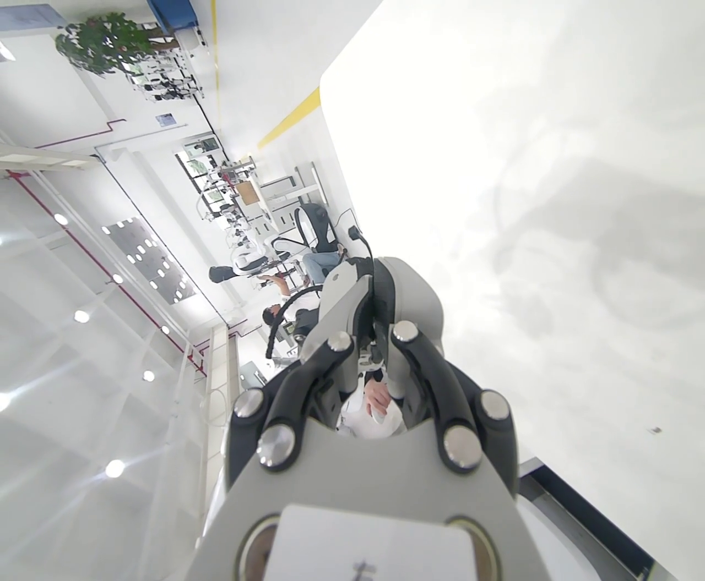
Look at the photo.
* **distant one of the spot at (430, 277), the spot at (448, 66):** the spot at (430, 277)
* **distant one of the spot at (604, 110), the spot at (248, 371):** the spot at (248, 371)
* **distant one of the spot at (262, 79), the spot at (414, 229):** the spot at (262, 79)
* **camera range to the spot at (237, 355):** 607cm
